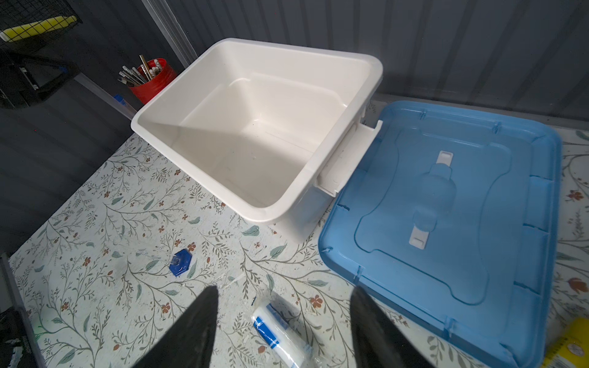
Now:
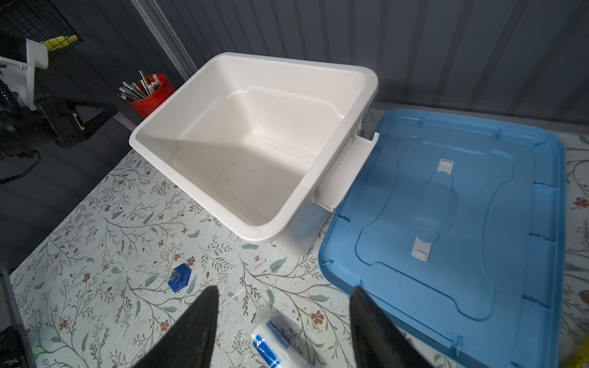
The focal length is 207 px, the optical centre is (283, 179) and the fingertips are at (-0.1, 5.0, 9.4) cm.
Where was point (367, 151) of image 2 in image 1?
[370, 139]
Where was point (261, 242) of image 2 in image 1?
[264, 224]
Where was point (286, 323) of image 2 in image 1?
[286, 307]
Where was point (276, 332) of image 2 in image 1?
[276, 314]
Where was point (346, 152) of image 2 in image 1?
[349, 140]
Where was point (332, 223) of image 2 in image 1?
[332, 211]
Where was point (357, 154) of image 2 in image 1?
[360, 142]
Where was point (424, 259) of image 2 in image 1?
[421, 247]
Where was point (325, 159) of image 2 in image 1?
[329, 144]
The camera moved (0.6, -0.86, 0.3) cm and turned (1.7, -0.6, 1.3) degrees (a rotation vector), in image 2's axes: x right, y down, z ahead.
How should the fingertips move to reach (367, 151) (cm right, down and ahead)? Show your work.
Same point in image 1: (370, 139)
Lens distortion: small
With the camera's turn undone = (370, 139) rotated by (-1.7, 0.6, -1.3) degrees = (371, 143)
Parallax in y = 143 - 151 = -8 px, too small to triangulate
Depth ≈ 21.6 cm
Right of the camera = (x - centre x) × depth / focal length = (367 - 283) × 21.6 / 207 = 8.8 cm
Down from the camera = (y - centre y) × depth / focal length = (151 - 179) × 21.6 / 207 = -2.9 cm
Offset = (right, down, depth) - fingertips = (8.8, -2.9, 21.6) - (-0.1, 5.0, 9.4) = (8.9, -7.9, 12.2) cm
Between the fingers? no
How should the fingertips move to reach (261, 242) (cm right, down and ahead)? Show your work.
Same point in image 1: (264, 224)
Lens distortion: small
With the camera's turn undone = (264, 224) rotated by (-1.7, 0.6, -1.3) degrees = (267, 231)
Parallax in y = 231 - 242 = -11 px
Pixels from centre = 231 - 179 = 52 px
Depth = (focal length × move down - pixels from centre × move ahead) / parallax = (207 × (-0.86) - 52 × 0.3) / (-11) = (-178.02 - 15.6) / (-11) = -193.62 / (-11) = 17.6 cm
Right of the camera ≈ -1.9 cm
Down from the camera ≈ 5.0 cm
Offset = (right, down, depth) - fingertips = (-1.9, 5.0, 17.6) - (-0.1, 5.0, 9.4) = (-1.8, 0.0, 8.2) cm
Between the fingers? no
